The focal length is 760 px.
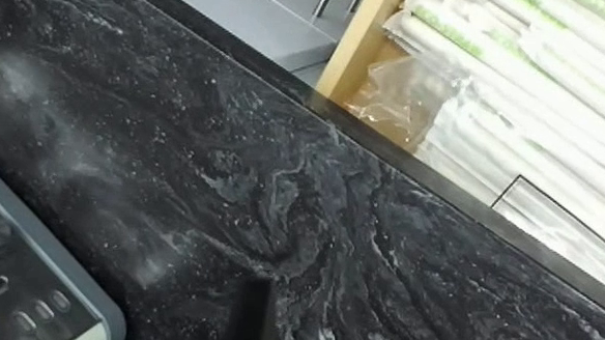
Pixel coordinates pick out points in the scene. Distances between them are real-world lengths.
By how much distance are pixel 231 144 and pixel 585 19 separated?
25.0 cm

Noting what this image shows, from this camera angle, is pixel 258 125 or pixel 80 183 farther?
pixel 80 183

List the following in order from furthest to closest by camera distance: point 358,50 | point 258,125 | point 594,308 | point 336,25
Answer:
point 336,25, point 358,50, point 258,125, point 594,308

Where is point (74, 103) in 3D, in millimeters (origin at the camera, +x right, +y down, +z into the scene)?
(-154, -45, 527)

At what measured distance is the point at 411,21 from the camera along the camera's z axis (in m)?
0.537

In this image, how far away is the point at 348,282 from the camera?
19.15 inches

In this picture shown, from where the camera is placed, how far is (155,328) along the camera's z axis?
554mm

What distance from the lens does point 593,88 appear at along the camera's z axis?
0.510 metres

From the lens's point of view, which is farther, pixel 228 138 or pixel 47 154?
pixel 47 154

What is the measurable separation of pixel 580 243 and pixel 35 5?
0.395m

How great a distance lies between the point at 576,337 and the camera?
442 millimetres

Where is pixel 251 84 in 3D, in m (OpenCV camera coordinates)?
(-0.031, -0.053, 0.478)

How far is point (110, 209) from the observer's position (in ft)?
1.778

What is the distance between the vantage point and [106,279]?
560mm

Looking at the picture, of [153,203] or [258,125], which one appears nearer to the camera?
[258,125]

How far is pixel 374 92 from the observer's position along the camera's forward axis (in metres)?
0.546

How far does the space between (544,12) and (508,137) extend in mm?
87

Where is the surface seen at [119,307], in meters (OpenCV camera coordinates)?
(-0.135, 0.102, 0.562)

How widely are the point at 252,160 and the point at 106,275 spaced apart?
6.12 inches

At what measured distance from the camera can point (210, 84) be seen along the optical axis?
0.487 meters

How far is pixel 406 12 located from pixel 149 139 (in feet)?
0.649

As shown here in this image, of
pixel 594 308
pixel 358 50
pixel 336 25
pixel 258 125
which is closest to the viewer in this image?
pixel 594 308

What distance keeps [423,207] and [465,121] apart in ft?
0.316
